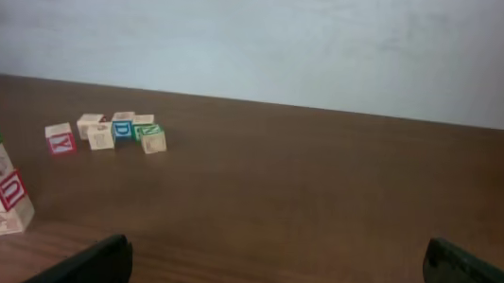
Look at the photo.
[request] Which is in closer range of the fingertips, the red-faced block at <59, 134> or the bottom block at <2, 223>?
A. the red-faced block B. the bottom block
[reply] B.
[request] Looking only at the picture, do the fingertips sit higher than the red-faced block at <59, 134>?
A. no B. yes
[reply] A.
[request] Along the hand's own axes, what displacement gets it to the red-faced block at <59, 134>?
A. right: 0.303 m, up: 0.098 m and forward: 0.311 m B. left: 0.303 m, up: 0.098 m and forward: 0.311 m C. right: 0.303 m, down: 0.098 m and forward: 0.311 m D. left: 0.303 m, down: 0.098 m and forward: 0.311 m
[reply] D.
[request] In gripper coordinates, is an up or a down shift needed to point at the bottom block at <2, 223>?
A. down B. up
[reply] A.
